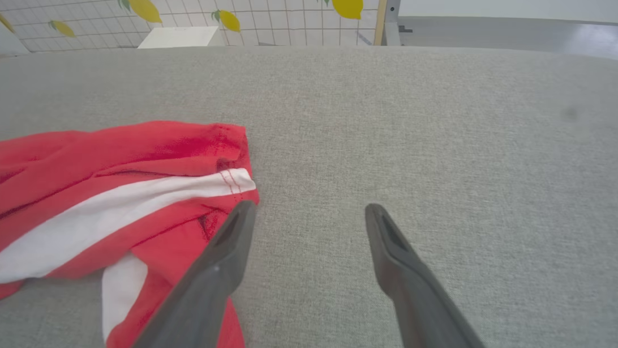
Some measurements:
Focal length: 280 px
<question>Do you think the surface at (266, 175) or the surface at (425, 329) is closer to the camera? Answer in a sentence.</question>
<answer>Between the surface at (266, 175) and the surface at (425, 329), the one closer to the camera is the surface at (425, 329).</answer>
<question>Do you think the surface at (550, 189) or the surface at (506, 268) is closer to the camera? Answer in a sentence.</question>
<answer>Between the surface at (550, 189) and the surface at (506, 268), the one closer to the camera is the surface at (506, 268).</answer>
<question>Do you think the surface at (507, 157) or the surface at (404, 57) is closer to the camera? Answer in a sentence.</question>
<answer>Between the surface at (507, 157) and the surface at (404, 57), the one closer to the camera is the surface at (507, 157).</answer>
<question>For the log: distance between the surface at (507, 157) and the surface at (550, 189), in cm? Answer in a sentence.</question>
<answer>A straight line from the surface at (507, 157) to the surface at (550, 189) would be 3.6 centimeters long.</answer>
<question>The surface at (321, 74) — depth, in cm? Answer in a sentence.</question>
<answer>By my estimate, the surface at (321, 74) is 30.1 centimeters from the camera.</answer>
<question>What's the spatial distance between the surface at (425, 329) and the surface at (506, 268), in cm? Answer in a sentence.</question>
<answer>Taking depth into account, the surface at (425, 329) and the surface at (506, 268) are 14.4 centimeters apart.</answer>
